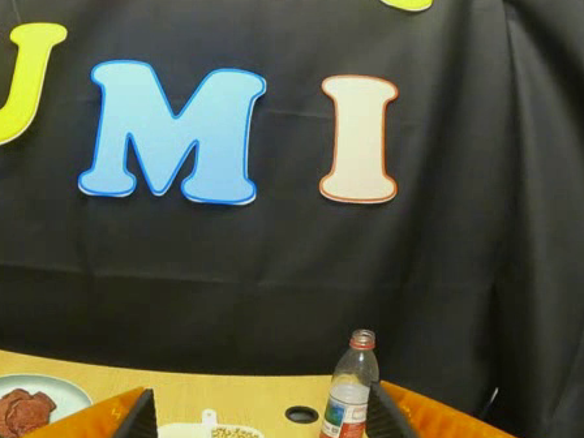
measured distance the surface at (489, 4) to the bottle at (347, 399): 1.05m
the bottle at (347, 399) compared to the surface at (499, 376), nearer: The bottle at (347, 399)
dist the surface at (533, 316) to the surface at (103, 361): 0.87m
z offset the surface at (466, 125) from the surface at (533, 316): 0.19m
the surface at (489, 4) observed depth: 0.86m
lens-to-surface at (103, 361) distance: 0.78m
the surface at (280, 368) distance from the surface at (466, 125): 0.73m
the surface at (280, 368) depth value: 0.86m
